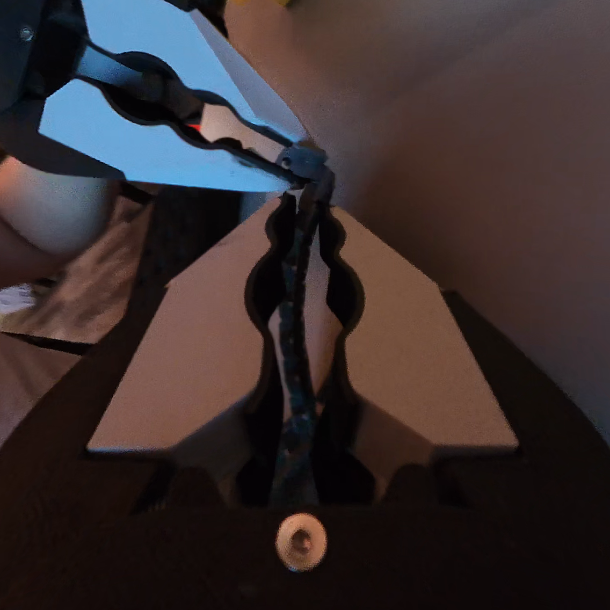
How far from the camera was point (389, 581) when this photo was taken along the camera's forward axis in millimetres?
52

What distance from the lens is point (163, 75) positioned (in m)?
0.185

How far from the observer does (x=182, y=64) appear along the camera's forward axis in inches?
5.37

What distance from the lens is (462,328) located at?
0.086 metres

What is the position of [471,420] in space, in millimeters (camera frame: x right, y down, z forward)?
(26, 17, 71)

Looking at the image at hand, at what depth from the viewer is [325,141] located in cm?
21.7

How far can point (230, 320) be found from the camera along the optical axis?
88mm

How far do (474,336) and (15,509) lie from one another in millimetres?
77

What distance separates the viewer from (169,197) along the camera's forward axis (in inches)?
11.90

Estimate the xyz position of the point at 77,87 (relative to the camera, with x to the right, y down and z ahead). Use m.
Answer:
(-0.082, -0.079, 0.147)

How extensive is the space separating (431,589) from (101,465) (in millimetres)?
46

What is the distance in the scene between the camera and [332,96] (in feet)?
0.734

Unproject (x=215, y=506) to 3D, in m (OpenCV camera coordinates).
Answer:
(-0.012, 0.026, 0.062)

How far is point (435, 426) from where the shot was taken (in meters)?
0.070
